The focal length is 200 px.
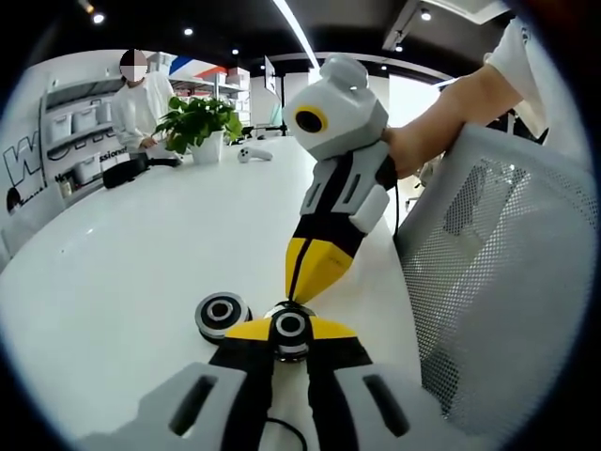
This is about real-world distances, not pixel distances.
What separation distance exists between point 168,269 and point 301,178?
14.53 inches

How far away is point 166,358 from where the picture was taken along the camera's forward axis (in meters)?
0.102

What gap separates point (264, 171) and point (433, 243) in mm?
473

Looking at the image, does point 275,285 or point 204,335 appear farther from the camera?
point 275,285

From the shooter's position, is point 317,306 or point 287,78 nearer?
point 317,306

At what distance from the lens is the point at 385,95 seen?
4.170m

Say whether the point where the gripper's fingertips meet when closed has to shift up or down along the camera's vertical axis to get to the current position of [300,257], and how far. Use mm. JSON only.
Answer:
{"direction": "up", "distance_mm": 37}

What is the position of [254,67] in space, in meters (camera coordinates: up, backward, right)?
(4.394, -3.975, -1.181)

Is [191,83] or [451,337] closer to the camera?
[451,337]

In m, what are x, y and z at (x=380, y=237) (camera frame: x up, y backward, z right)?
(-0.011, -0.251, 0.112)

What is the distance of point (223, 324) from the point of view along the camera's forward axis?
0.391ft

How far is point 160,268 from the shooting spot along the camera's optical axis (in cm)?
18.9

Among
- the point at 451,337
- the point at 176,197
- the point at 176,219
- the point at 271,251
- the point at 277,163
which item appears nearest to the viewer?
the point at 451,337

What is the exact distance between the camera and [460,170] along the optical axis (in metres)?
0.167

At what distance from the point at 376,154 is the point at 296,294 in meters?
0.120

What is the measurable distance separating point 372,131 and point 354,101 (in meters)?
0.026

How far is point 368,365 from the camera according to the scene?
0.060m

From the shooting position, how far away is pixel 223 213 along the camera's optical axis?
310 mm

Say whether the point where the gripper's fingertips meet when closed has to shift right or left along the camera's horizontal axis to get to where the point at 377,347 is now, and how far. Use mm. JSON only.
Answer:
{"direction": "right", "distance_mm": 56}

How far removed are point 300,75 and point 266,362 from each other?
6036 mm

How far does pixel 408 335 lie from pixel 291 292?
0.337ft

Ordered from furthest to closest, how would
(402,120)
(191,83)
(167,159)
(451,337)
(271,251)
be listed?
(402,120) → (191,83) → (167,159) → (271,251) → (451,337)

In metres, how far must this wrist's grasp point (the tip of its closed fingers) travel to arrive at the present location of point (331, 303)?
0.052

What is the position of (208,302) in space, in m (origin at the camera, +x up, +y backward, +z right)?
(-0.056, -0.134, -0.068)

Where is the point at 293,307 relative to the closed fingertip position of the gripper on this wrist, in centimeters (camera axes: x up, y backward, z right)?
(0.1, -2.1, -0.6)

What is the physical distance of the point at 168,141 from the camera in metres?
0.609

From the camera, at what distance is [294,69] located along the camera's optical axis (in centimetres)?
421.9
